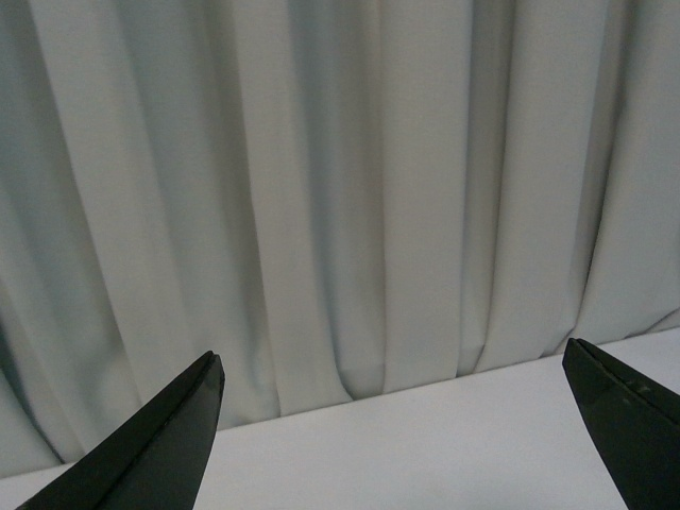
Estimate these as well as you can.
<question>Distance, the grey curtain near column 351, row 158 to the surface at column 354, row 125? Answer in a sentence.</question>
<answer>The surface at column 354, row 125 lies at a distance from the grey curtain near column 351, row 158 of about 3.0 cm.</answer>
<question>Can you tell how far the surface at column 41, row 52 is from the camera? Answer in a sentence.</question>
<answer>Relative to the camera, the surface at column 41, row 52 sits at a depth of 29.6 cm.</answer>
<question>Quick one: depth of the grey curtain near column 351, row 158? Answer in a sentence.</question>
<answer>Looking through the camera, the grey curtain near column 351, row 158 is about 40.6 cm away.</answer>
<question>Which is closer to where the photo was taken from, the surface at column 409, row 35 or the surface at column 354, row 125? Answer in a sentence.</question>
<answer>Of the surface at column 409, row 35 and the surface at column 354, row 125, nearest the camera position is the surface at column 409, row 35.</answer>
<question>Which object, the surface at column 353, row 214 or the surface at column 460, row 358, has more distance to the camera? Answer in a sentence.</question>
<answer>Out of the surface at column 353, row 214 and the surface at column 460, row 358, the one further from the camera is the surface at column 460, row 358.</answer>
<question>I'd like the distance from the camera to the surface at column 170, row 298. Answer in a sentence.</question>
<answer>The estimated depth of the surface at column 170, row 298 from the camera is 39.1 cm.</answer>
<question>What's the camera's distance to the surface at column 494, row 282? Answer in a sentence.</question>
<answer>The depth of the surface at column 494, row 282 is 49.0 cm.</answer>
